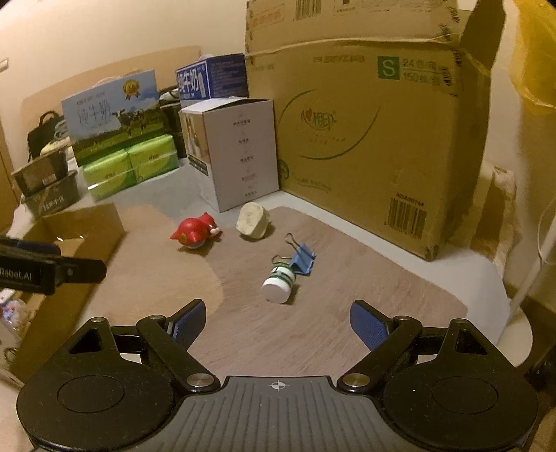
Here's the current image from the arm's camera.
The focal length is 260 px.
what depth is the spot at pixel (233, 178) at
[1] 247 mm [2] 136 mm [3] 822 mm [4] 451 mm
[4]
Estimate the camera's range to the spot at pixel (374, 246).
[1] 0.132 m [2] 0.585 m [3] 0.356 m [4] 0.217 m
[3]
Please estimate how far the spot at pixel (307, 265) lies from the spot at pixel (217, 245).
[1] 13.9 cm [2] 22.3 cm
[1]
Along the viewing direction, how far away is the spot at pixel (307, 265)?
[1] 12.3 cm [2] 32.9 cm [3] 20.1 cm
[2]
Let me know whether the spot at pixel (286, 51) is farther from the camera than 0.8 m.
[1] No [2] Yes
[1]
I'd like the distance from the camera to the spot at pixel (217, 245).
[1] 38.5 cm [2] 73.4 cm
[1]
